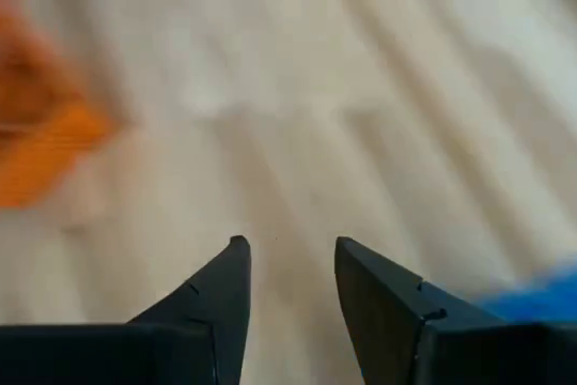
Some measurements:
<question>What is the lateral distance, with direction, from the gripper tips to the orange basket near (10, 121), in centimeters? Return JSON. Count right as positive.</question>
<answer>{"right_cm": -21.3}</answer>
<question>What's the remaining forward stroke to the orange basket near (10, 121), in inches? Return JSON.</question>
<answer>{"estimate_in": 7.0}</answer>
